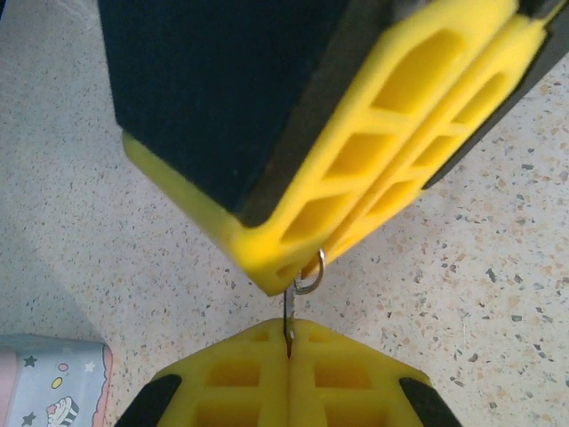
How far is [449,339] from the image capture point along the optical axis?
0.142 m

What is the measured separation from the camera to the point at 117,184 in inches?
10.93

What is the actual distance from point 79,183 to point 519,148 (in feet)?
1.064

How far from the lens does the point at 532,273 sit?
134mm

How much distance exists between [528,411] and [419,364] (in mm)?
39

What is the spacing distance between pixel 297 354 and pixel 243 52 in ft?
0.184

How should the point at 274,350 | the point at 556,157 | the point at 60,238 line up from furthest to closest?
the point at 60,238
the point at 556,157
the point at 274,350

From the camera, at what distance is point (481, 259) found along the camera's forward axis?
0.144 meters

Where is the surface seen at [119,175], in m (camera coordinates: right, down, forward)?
(-0.134, -0.030, 0.280)

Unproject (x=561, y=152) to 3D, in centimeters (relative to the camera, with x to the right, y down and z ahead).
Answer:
(11.3, -2.5, 13.9)

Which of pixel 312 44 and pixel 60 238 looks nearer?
pixel 312 44

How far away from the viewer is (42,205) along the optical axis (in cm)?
32.7

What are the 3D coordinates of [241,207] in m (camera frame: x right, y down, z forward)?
(-0.005, -0.001, 0.039)

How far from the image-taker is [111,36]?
2.04 inches

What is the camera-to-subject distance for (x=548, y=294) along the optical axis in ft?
0.426

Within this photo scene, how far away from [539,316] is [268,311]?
119 millimetres

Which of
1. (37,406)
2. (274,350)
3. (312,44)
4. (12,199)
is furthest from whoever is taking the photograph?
(12,199)

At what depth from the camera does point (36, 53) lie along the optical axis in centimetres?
42.6

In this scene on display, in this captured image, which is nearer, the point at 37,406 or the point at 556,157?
the point at 556,157

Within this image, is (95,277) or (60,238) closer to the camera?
(95,277)

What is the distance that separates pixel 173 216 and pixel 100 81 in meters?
0.191

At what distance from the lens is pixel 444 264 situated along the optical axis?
15.0 cm
